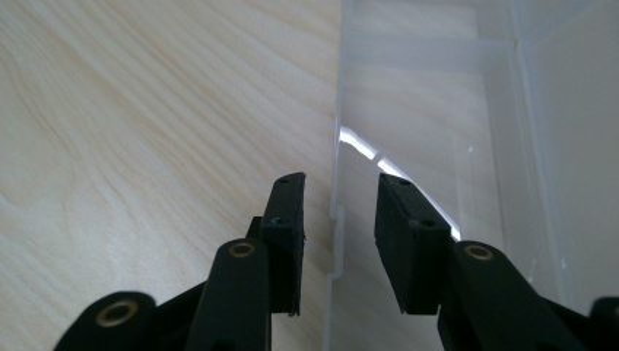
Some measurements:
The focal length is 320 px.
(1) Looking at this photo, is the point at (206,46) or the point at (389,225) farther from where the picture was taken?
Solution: the point at (206,46)
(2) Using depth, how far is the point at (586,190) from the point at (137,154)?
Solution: 7.3 inches
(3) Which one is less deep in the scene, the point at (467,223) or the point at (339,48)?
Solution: the point at (467,223)
